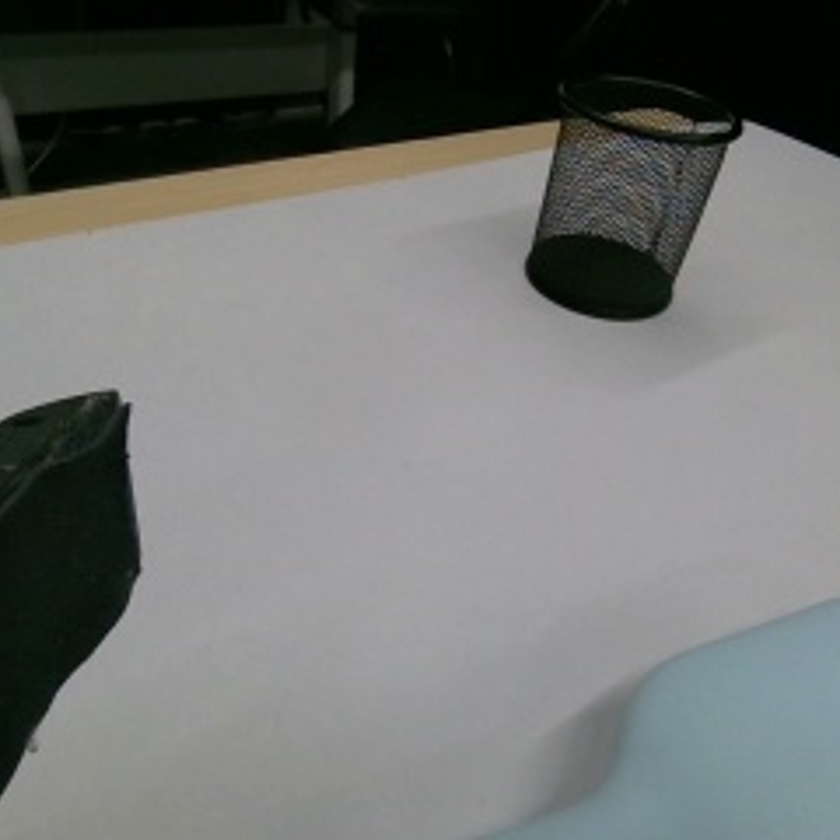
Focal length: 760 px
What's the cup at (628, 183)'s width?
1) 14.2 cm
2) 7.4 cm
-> 2)
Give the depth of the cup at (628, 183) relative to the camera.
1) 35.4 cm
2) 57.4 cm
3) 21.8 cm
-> 1)
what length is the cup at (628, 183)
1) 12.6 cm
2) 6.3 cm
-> 1)
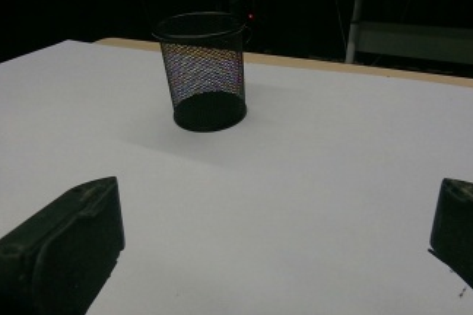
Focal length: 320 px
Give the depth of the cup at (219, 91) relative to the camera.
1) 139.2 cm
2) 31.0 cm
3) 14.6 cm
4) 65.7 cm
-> 2)
